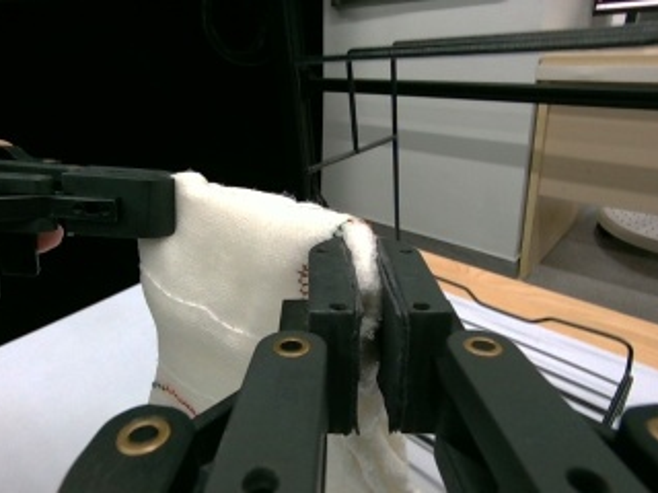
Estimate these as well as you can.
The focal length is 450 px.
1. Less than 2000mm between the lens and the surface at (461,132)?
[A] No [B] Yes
B
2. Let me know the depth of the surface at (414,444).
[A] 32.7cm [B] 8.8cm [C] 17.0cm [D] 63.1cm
A
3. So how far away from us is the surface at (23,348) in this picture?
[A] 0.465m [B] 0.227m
A
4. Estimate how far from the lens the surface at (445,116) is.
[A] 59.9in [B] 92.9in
A
